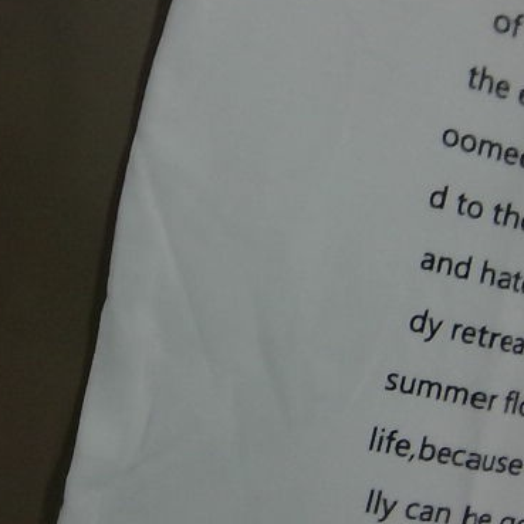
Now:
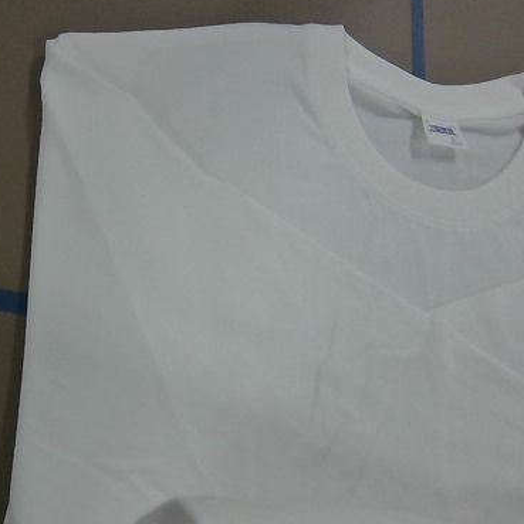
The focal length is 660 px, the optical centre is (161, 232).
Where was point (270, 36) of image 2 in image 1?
out of view
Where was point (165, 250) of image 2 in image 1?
out of view
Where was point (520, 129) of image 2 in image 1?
out of view
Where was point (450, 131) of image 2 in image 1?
out of view
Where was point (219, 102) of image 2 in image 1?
out of view
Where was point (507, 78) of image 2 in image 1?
out of view
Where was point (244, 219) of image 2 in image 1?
out of view
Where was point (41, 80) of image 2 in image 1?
out of view
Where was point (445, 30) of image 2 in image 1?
out of view
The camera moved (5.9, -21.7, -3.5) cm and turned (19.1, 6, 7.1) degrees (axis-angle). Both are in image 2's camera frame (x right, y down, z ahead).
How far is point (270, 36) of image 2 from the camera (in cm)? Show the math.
Same point in image 1: out of view, so can't triangulate
Depth by eye ≈ 40.4 cm
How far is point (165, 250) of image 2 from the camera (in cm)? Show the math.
Same point in image 1: out of view, so can't triangulate
Depth by eye ≈ 34.3 cm
